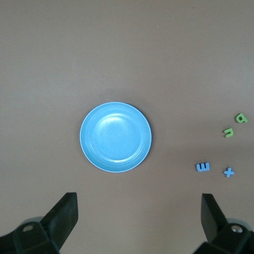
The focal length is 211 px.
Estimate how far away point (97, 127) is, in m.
0.601
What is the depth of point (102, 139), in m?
0.605
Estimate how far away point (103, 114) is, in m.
0.596
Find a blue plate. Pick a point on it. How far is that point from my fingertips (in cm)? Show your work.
Where the fingertips would meet: pixel (139, 205), depth ≈ 16.4 cm
Blue plate: pixel (115, 136), depth ≈ 60.5 cm
Ahead = object depth - fingertip depth = 60.5 - 16.4 = 44.1 cm
Right of the fingertips ≈ -9.5 cm
Down from the fingertips ≈ -3.1 cm
Distance = sqrt(ahead^2 + right^2 + down^2) = sqrt(44.1^2 + (-9.5)^2 + (-3.1)^2) = 45.2 cm
